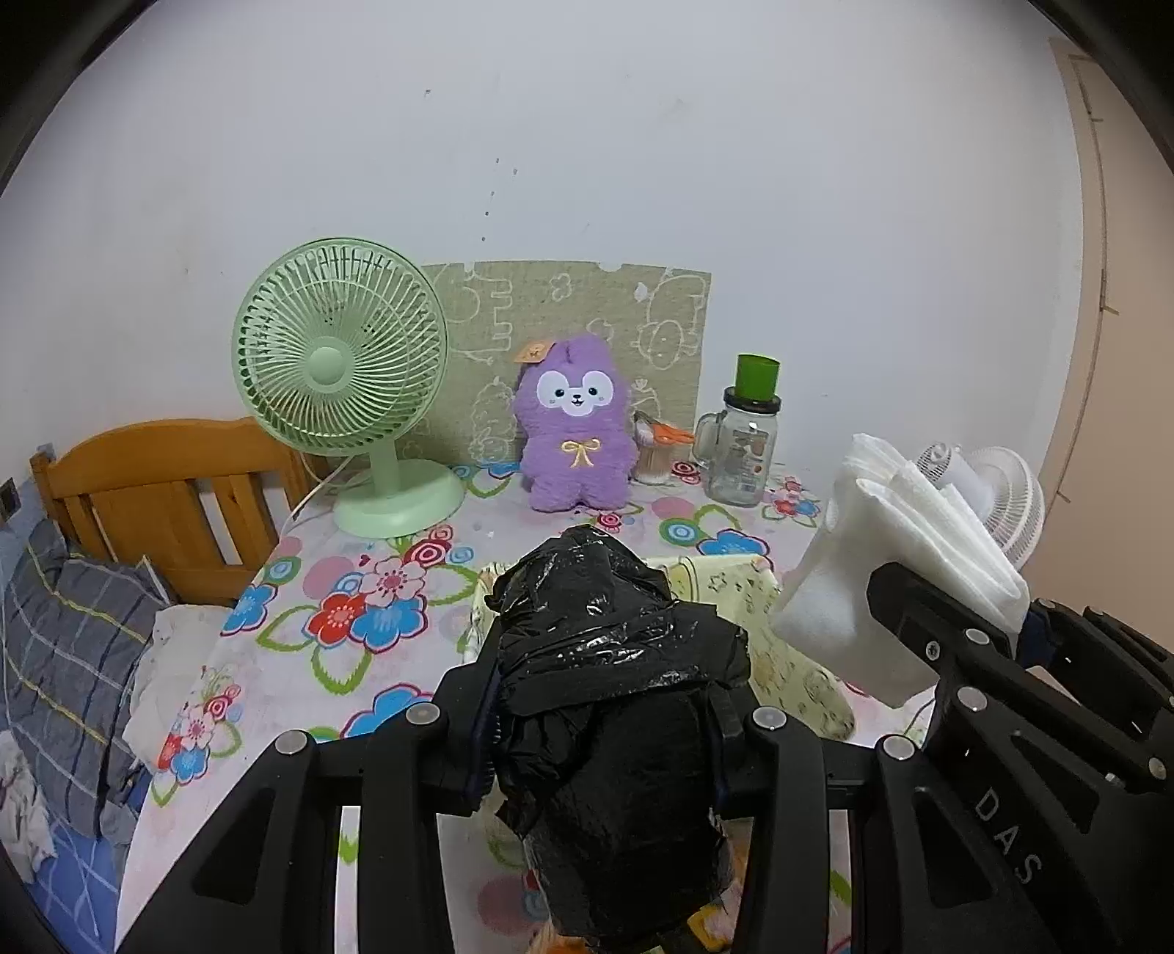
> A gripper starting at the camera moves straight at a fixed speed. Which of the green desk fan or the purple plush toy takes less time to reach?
the green desk fan
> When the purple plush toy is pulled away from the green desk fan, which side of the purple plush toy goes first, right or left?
right
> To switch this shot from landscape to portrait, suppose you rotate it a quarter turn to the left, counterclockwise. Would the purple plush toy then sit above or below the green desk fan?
above
